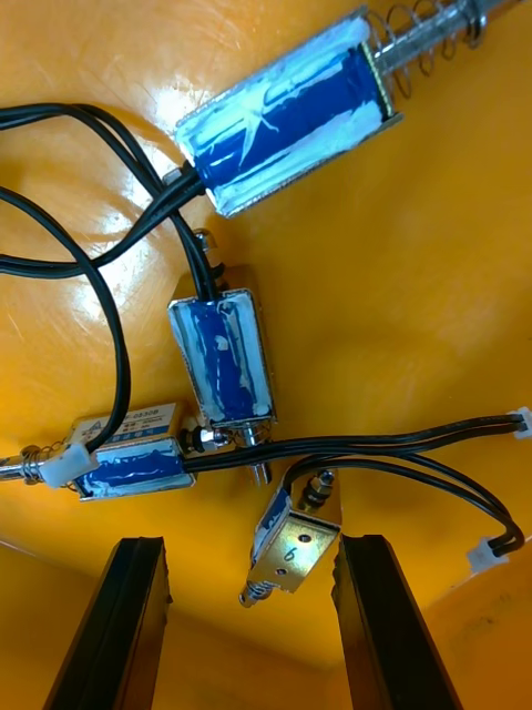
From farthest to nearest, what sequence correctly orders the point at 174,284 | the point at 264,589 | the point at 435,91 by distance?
the point at 264,589 > the point at 174,284 > the point at 435,91

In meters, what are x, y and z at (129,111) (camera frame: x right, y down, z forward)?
(-0.022, -0.040, 0.075)

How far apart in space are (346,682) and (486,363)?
5.26 inches

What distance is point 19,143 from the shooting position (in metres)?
0.08

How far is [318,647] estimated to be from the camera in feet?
0.50

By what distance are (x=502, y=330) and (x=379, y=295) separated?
2.6cm

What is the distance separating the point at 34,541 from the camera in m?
0.14

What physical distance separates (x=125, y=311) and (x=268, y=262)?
0.03 meters

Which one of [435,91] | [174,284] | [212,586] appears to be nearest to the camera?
[435,91]

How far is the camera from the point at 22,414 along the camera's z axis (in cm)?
11.2

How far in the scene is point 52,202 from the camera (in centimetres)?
8.4

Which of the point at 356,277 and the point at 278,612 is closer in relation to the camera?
the point at 356,277

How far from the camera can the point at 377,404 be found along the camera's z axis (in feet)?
0.33

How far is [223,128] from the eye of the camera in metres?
0.06

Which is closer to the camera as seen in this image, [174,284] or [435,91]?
[435,91]

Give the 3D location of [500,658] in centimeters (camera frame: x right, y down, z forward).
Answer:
(6.3, 8.1, 11.1)

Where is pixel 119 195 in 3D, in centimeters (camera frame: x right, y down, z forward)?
(-2.6, -2.8, 8.2)

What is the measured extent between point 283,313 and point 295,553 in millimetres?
59

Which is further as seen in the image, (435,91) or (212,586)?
(212,586)

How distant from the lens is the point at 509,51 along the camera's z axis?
66 mm

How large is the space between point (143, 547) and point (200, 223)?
2.78 inches

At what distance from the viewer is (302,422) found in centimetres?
10.4
